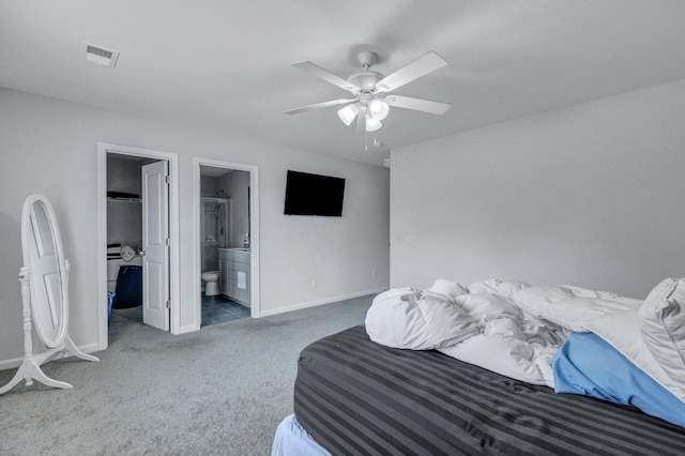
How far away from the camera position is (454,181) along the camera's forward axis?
4074 millimetres

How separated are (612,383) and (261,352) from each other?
8.85ft

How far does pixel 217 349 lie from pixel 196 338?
448mm

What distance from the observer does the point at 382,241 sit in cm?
599

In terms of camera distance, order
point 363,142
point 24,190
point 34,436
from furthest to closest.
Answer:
1. point 363,142
2. point 24,190
3. point 34,436

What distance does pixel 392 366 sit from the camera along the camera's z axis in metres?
1.29

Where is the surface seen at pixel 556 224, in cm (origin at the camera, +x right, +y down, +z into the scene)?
(216, -4, 326)

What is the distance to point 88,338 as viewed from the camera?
310 cm

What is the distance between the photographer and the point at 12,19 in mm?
1814

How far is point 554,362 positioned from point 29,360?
3.34 m

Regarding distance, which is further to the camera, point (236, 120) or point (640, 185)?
point (236, 120)

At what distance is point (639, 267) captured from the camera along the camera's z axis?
9.19ft

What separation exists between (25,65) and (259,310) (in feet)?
10.6

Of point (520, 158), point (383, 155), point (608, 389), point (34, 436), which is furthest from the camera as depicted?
point (383, 155)

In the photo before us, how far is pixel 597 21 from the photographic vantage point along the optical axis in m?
1.84

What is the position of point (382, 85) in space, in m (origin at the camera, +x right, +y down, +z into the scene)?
(0.25, -0.90, 2.02)

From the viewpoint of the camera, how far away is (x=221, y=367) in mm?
2746

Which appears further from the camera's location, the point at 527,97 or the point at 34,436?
the point at 527,97

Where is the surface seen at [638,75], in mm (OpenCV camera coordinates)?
(2301, -1186, 2508)

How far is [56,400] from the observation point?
2.22 meters

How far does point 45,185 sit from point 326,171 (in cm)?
329

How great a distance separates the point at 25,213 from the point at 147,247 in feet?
4.92
